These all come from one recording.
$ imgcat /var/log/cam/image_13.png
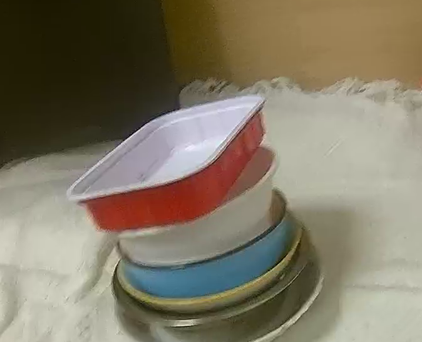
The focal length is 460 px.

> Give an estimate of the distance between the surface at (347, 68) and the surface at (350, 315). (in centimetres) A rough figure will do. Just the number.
40
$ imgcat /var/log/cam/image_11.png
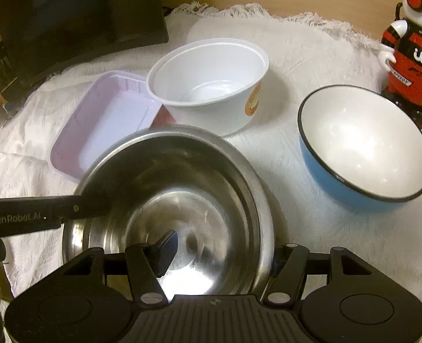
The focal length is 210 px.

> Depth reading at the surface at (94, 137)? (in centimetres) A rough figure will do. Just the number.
27
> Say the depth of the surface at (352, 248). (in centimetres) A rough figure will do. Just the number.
15
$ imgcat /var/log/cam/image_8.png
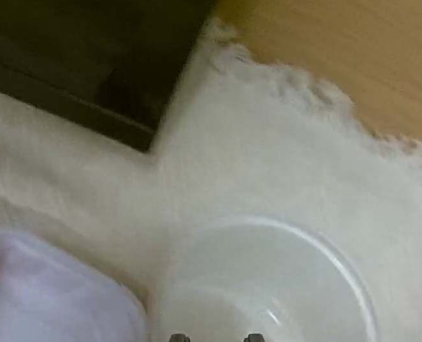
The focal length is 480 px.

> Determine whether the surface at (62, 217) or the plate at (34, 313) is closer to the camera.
plate at (34, 313)
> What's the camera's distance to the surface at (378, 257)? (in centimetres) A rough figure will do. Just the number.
37
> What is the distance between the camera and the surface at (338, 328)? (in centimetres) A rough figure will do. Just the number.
29
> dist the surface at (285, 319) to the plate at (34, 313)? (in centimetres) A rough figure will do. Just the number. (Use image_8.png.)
18
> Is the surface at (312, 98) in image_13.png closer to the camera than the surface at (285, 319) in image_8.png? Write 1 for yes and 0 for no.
0
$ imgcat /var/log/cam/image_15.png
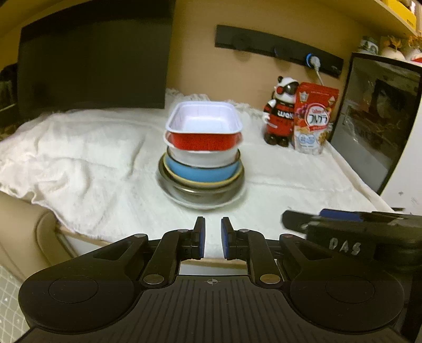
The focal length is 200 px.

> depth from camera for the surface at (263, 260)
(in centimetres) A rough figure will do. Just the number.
7
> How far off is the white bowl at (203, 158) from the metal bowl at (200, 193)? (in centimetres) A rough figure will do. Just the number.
6
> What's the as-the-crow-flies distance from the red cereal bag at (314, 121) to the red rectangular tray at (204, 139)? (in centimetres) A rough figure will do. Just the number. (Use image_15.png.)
48
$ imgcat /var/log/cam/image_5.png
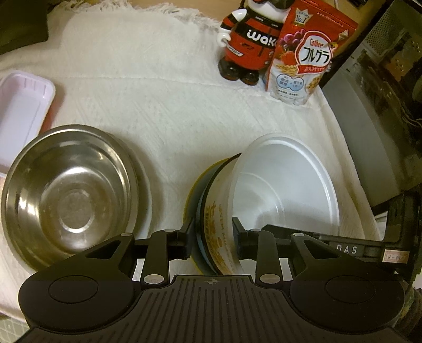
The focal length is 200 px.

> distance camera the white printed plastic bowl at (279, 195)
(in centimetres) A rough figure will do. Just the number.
19
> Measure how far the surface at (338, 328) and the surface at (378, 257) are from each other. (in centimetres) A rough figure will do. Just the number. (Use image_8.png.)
10
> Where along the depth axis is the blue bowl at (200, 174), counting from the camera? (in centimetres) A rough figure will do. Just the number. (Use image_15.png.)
33
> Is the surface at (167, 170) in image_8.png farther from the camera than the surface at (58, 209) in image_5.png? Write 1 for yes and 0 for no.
1
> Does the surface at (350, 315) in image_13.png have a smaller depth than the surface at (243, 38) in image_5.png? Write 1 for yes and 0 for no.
0
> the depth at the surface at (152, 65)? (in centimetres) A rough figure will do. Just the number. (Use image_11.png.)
35
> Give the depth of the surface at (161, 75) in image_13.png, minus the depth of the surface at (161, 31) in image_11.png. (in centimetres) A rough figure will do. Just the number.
34
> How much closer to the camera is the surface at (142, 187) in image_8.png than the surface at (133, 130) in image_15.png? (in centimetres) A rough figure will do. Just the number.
23
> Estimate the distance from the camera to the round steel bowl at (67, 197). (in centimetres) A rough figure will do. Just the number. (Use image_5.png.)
20
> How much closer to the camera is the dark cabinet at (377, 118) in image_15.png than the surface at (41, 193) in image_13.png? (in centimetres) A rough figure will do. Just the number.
26
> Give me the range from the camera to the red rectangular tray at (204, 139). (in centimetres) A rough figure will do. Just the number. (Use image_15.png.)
29
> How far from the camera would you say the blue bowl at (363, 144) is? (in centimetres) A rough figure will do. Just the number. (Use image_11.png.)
21
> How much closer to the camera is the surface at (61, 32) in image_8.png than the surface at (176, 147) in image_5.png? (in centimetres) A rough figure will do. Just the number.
4
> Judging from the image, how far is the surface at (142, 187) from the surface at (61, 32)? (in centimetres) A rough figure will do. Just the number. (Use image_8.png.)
12
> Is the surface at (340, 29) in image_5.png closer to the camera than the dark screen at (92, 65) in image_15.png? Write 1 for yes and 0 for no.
1
